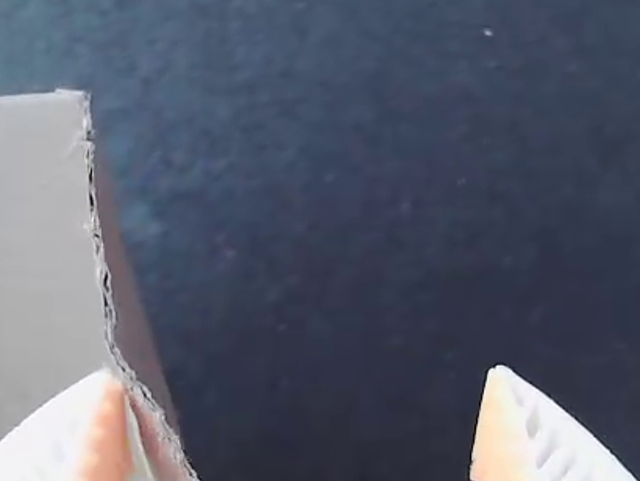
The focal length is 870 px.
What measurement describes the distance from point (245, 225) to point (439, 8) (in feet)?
0.347

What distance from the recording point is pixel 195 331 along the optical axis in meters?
0.306

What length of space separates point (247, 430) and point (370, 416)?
0.044 m

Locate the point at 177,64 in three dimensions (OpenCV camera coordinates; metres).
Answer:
(-0.055, -0.068, 0.323)

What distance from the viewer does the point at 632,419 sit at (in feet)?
0.867

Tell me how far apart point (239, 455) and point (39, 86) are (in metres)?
0.171

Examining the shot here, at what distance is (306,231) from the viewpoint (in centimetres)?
30.1

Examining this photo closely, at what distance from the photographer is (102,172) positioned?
0.325 metres

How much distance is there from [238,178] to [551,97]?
116mm

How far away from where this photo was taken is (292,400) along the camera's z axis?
11.57 inches

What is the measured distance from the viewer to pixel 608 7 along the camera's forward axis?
285 mm

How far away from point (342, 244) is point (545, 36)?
0.104 m

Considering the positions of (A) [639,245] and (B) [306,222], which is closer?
(A) [639,245]

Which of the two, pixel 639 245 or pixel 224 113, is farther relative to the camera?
pixel 224 113

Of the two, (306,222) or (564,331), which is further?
(306,222)

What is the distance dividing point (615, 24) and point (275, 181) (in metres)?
0.137

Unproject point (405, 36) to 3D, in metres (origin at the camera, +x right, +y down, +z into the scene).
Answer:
(0.031, -0.074, 0.302)

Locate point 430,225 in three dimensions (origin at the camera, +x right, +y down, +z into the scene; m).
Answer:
(0.037, -0.005, 0.291)

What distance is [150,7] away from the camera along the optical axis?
330 millimetres

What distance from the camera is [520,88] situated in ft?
0.950

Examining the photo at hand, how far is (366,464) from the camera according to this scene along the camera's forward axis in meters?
0.285
